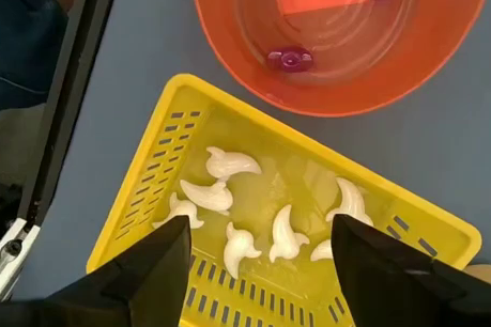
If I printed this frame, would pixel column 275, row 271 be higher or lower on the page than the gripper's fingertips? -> lower
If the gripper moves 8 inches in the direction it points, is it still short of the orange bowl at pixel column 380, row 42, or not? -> no
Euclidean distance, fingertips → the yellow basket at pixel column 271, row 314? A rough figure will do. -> 5 inches
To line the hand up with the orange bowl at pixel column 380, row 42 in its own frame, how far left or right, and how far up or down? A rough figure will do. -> 3 inches right; 2 inches up
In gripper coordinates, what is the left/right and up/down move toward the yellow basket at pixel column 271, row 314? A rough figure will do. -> 1 inch right and 4 inches down
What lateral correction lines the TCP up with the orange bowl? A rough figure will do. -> 3 inches right
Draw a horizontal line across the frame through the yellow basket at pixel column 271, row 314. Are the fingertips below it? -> no
